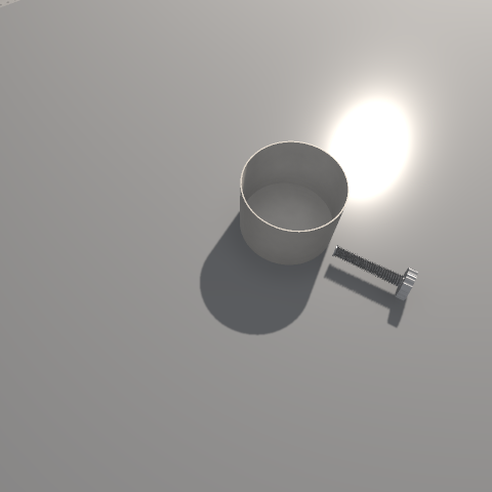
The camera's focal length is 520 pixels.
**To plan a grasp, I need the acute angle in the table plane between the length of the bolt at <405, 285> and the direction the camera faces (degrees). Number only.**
66

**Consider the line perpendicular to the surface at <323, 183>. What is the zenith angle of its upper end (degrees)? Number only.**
89

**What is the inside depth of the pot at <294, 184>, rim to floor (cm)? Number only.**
8

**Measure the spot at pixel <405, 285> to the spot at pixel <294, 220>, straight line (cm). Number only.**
16

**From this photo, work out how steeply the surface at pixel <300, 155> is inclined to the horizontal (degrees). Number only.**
89

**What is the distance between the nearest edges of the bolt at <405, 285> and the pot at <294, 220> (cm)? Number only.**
1

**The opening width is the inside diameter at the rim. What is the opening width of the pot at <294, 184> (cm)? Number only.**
12

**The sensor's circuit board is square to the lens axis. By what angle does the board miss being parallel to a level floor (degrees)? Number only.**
28

